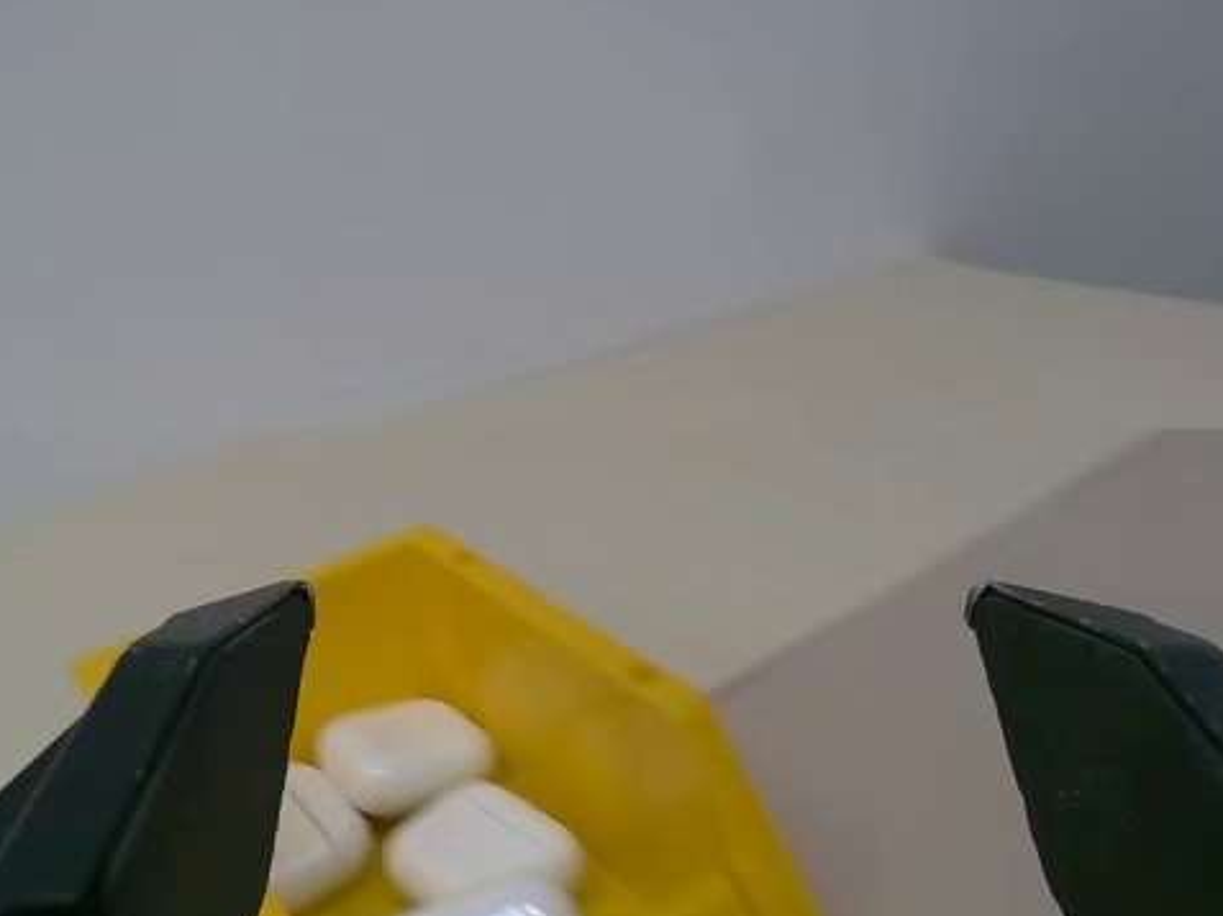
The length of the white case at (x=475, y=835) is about 4.9 cm.
